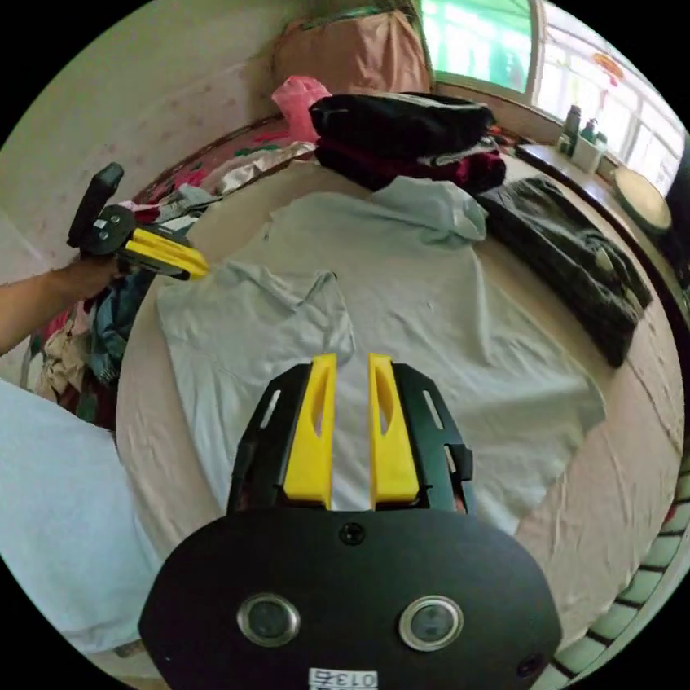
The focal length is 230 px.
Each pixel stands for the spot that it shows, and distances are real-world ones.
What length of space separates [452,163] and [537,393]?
32.8cm

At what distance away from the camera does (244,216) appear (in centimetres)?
37.2

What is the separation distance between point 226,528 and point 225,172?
1187 millimetres

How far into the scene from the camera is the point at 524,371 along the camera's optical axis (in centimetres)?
19.7

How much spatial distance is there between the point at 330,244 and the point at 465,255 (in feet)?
0.595

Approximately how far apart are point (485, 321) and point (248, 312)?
27.9cm

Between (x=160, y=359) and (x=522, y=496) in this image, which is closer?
(x=522, y=496)

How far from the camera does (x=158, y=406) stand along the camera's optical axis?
0.238 metres

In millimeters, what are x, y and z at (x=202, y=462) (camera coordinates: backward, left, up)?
(-203, 158, -126)

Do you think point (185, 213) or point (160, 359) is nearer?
point (160, 359)

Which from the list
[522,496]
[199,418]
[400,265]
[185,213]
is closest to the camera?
[522,496]

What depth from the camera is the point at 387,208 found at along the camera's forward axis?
301 mm

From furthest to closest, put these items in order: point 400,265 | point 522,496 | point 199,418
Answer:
point 400,265 > point 199,418 > point 522,496

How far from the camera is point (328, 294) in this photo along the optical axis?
268 mm

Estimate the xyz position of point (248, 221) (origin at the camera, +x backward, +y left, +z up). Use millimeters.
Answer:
(-363, 173, 225)

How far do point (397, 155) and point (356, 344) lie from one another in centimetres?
28.9

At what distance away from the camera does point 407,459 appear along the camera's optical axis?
65 millimetres

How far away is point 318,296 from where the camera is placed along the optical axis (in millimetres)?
269

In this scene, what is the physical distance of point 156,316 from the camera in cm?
30.4

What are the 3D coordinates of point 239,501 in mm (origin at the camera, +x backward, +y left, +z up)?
(-53, 31, -45)

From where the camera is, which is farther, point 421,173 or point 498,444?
point 421,173

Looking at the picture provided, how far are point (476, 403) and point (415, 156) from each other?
13.07 inches

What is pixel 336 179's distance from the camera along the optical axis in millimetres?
389
